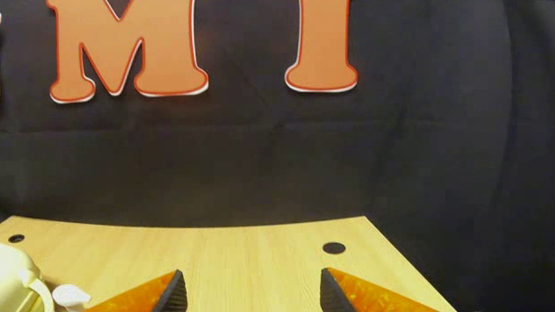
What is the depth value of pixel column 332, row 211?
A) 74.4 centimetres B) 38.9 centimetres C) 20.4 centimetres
A
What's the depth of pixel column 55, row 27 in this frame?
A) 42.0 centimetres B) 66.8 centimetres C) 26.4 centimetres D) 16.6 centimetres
A
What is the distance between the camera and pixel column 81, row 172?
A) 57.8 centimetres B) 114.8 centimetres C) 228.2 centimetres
A
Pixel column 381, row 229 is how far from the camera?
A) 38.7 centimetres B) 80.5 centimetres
B
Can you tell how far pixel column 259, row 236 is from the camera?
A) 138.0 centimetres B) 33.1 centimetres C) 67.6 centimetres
C
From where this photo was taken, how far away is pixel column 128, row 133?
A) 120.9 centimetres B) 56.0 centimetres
B
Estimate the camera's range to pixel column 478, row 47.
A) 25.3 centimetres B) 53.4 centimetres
B
